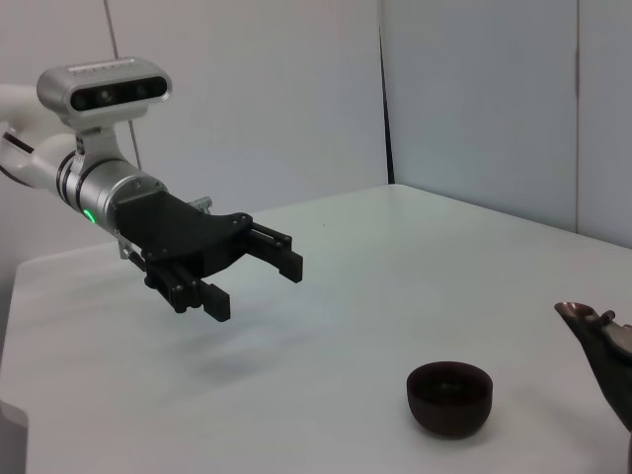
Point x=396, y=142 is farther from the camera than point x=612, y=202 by 0.364m.
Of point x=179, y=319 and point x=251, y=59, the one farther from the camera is point x=251, y=59.
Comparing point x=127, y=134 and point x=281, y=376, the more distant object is point x=127, y=134.
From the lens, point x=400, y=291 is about 0.590m away.
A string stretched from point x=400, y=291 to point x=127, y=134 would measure 0.480m.
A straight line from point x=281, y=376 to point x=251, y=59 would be 0.576m long.
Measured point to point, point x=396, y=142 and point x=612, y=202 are 0.427m apart.
